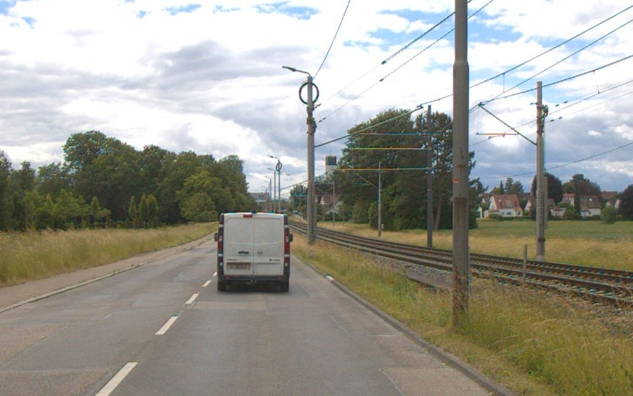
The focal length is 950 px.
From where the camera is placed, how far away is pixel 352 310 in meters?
18.7

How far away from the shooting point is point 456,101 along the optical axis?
43.1ft

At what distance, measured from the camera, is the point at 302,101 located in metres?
47.1

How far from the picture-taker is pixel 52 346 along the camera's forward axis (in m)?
13.1

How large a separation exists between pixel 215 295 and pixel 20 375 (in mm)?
12422

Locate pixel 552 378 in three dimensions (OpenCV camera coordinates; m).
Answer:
(2.30, 1.67, 9.32)

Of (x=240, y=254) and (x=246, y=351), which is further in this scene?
(x=240, y=254)

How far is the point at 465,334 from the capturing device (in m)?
12.6

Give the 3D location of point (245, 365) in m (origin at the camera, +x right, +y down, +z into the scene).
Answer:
(-0.83, 1.84, 10.92)

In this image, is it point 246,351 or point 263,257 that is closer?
point 246,351

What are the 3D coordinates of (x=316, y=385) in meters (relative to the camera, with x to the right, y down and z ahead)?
(0.00, 1.79, 9.47)

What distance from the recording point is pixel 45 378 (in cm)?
989

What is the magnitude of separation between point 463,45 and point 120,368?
6.24 metres

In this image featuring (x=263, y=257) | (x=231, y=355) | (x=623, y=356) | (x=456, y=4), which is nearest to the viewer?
(x=623, y=356)

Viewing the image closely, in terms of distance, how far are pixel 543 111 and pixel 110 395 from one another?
136ft

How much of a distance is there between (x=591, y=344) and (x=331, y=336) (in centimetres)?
641

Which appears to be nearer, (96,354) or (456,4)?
(96,354)

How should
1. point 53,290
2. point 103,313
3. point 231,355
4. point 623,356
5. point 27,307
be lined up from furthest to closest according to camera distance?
point 53,290
point 27,307
point 103,313
point 231,355
point 623,356

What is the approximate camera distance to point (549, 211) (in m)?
47.4

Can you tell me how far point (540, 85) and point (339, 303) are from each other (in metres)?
30.8

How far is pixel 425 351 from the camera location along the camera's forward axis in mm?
12274

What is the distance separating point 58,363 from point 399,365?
4.05 metres

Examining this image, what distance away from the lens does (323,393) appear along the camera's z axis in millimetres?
9087
